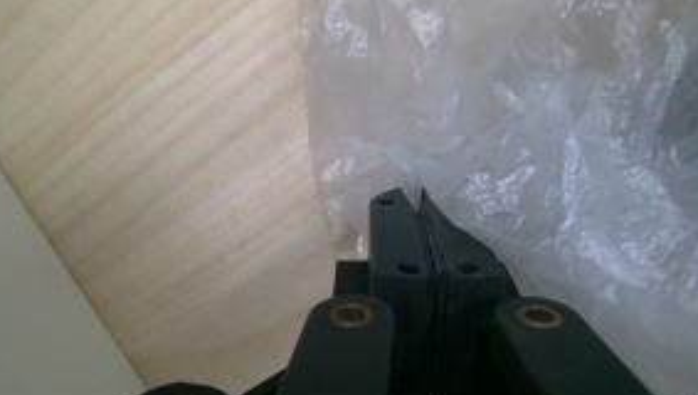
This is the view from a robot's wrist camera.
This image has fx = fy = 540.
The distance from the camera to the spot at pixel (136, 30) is 14 centimetres.
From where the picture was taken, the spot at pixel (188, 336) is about 12 centimetres away.
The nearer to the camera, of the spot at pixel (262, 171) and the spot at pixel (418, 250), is the spot at pixel (418, 250).
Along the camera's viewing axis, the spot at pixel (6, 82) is 14 centimetres out.
